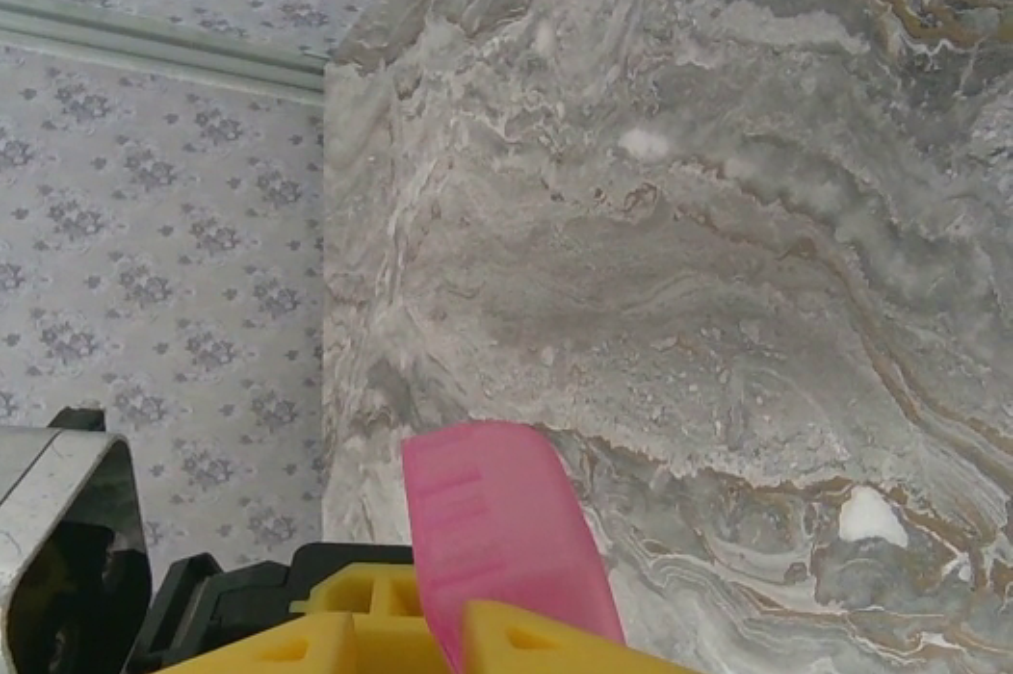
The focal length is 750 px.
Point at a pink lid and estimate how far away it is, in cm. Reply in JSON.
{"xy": [497, 520], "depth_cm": 10.4}
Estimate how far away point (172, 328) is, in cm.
73.0
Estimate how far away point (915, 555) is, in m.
0.22
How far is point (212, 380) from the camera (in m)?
0.74
